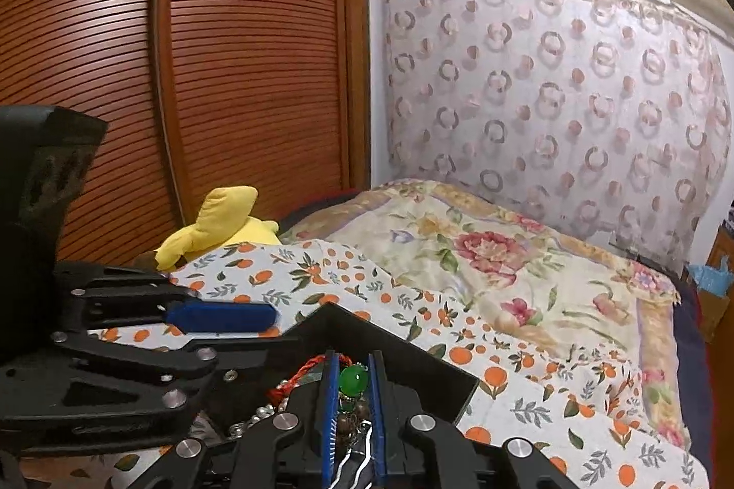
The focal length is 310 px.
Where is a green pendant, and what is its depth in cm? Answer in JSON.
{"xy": [354, 379], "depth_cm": 11.8}
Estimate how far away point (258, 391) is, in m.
0.209
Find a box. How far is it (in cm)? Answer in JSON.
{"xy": [406, 368], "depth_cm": 21.1}
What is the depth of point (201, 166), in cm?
75.9
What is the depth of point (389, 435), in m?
0.076
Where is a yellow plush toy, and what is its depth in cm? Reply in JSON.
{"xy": [223, 226], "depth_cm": 57.2}
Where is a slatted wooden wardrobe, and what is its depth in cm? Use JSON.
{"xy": [254, 94], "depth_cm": 79.0}
